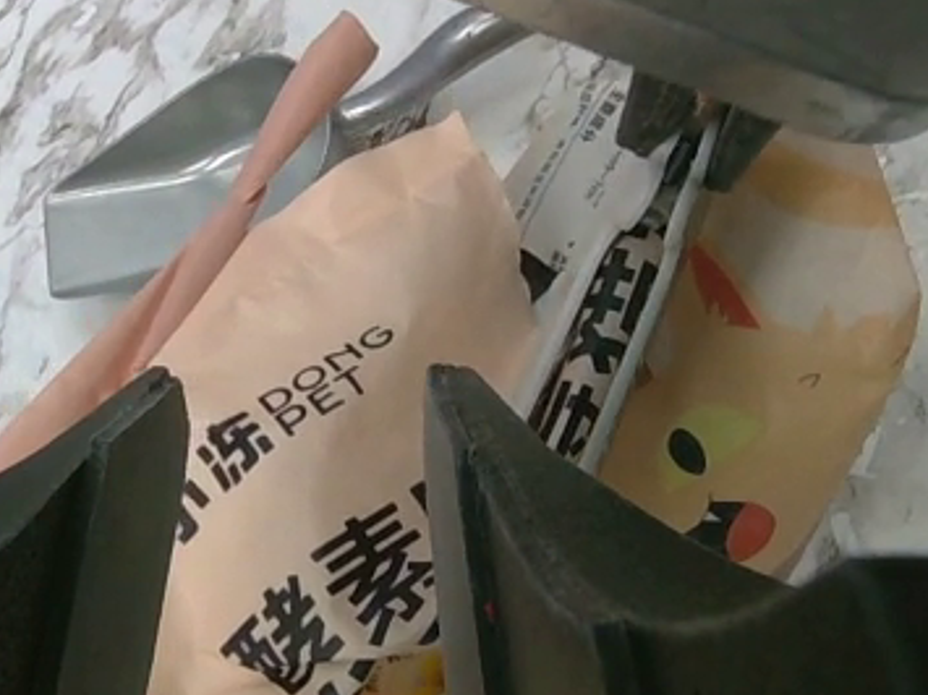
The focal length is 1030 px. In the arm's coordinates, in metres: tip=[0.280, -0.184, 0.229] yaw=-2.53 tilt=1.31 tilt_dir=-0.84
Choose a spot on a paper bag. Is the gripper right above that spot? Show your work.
Paper bag: at (385, 275)
Spot straight below the gripper: (599, 562)
Gap right in the picture ≈ -0.012 m
Gap up in the picture ≈ 0.045 m
Picture right, in the arm's axes = (cos(yaw), sin(yaw)) = (cos(-2.53), sin(-2.53)) = (-0.819, -0.574)
Picture up, in the arm's axes = (-sin(yaw), cos(yaw)) = (0.574, -0.819)
Move = gap right · picture right + gap up · picture up = -0.012 · (-0.819, -0.574) + 0.045 · (0.574, -0.819) = (0.036, -0.030) m
Goal = tip + move = (0.280, -0.184) + (0.036, -0.030) = (0.316, -0.214) m
Distance to move = √(0.036² + (-0.030)²) = 0.047 m
Lined up (within 0.02 m)? 0.047 ≥ 0.02, so no
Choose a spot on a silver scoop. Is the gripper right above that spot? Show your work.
Silver scoop: at (137, 202)
Spot straight below the gripper: (599, 562)
Gap right in the picture ≈ -0.175 m
Gap up in the picture ≈ 0.156 m
Picture right, in the arm's axes = (cos(yaw), sin(yaw)) = (cos(-2.53), sin(-2.53)) = (-0.819, -0.574)
Picture up, in the arm's axes = (-sin(yaw), cos(yaw)) = (0.574, -0.819)
Move = gap right · picture right + gap up · picture up = -0.175 · (-0.819, -0.574) + 0.156 · (0.574, -0.819) = (0.233, -0.027) m
Goal = tip + move = (0.280, -0.184) + (0.233, -0.027) = (0.513, -0.211) m
Distance to move = √(0.233² + (-0.027)²) = 0.235 m
Lined up (within 0.02 m)? 0.235 ≥ 0.02, so no
